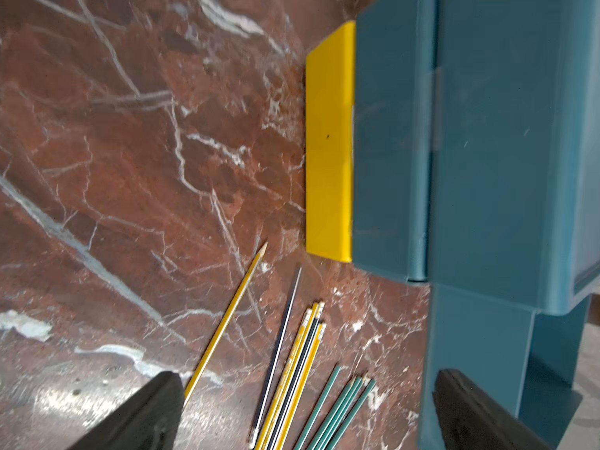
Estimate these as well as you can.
- If the jaws kept going straight ahead, would they pass within 4 cm of the yellow pencil near x=258, y=257? Answer yes or no.
- no
- What's the forward offset of the yellow pencil near x=258, y=257 from the fingertips along the tool axis? (Unit: centimeters) Answer in a sentence.
- The gripper's remaining advance to be level with the yellow pencil near x=258, y=257 is 17.1 cm.
